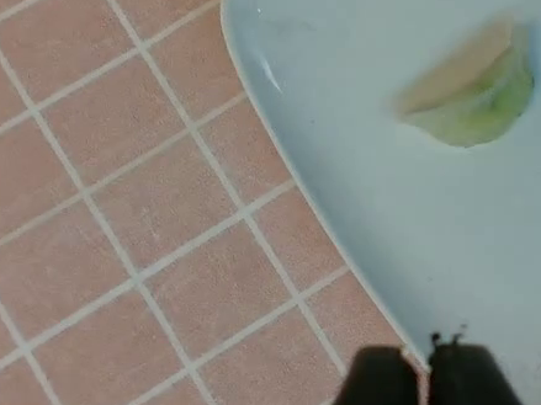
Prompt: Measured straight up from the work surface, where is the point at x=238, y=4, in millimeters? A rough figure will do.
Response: 25 mm

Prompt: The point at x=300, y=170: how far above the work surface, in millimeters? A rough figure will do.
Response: 19 mm

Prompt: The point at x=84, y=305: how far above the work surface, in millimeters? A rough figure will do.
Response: 0 mm

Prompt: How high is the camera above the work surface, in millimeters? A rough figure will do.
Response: 431 mm

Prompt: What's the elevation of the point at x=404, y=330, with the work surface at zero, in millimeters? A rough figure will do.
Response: 16 mm

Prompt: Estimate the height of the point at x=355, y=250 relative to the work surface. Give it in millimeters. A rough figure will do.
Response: 16 mm

